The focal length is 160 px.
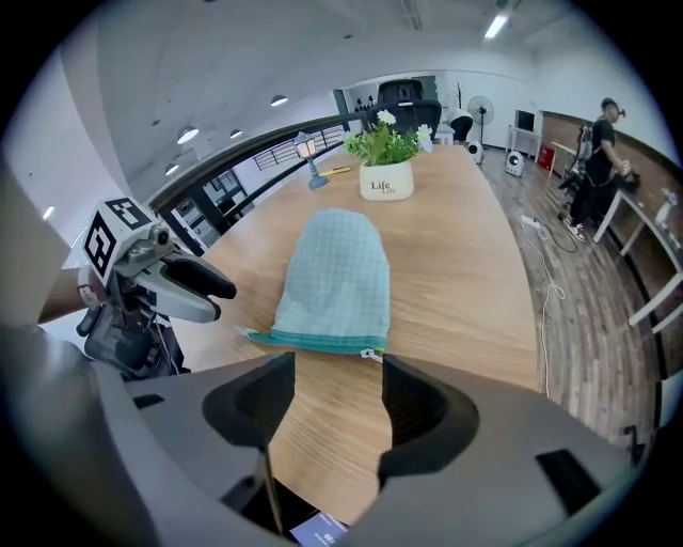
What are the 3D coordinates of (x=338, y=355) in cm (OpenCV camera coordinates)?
(0.0, 8.4, 16.1)

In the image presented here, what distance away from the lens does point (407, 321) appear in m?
0.16

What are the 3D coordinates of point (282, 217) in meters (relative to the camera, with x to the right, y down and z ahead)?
(-0.160, -0.168, 0.429)

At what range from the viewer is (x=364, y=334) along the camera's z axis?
157 mm

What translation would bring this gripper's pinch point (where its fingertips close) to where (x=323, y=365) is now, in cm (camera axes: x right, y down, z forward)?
(-0.9, 4.2, 5.1)

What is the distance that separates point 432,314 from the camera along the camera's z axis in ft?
0.52

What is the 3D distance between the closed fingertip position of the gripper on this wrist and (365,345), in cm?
5.8

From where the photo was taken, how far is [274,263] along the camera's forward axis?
29.5cm

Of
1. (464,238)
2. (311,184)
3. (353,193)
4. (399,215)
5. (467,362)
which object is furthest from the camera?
(311,184)

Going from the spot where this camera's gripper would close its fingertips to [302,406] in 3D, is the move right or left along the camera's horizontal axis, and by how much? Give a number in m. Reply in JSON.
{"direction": "left", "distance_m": 0.030}

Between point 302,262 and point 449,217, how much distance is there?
0.26 meters

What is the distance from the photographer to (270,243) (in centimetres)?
35.3

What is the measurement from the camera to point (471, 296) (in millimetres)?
154

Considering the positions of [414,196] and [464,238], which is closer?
[464,238]

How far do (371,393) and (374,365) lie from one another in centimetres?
2.7

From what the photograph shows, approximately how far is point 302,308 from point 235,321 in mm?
131

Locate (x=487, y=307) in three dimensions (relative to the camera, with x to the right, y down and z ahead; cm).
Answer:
(16.5, 3.4, 14.0)

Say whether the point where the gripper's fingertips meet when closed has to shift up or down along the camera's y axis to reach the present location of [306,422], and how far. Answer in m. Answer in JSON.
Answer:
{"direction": "down", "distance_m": 0.090}

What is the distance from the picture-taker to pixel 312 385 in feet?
0.48

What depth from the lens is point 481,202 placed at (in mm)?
249

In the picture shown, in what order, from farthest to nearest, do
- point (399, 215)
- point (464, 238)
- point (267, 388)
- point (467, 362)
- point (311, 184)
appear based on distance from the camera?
point (311, 184) > point (399, 215) > point (464, 238) > point (467, 362) > point (267, 388)

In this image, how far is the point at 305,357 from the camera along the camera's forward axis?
168 mm

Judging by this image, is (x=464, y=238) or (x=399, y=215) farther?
(x=399, y=215)

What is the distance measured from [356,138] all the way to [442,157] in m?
0.39

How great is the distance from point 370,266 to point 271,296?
0.520 feet

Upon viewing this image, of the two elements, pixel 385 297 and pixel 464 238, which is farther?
pixel 464 238

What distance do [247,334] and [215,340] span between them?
77 millimetres
